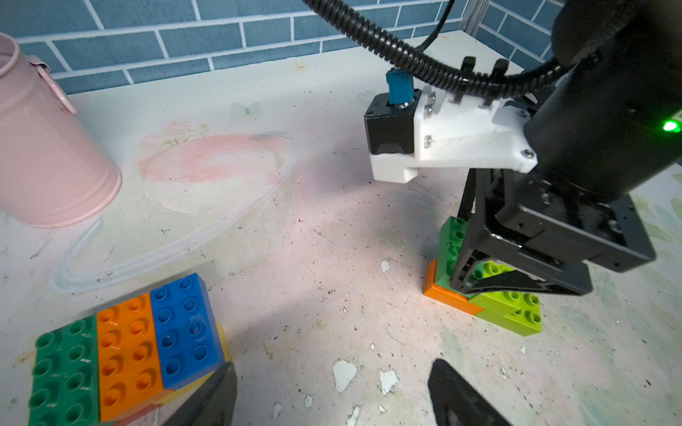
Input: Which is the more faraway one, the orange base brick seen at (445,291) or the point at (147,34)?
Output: point at (147,34)
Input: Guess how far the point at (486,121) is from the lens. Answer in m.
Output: 0.117
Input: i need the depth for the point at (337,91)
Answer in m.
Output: 0.396
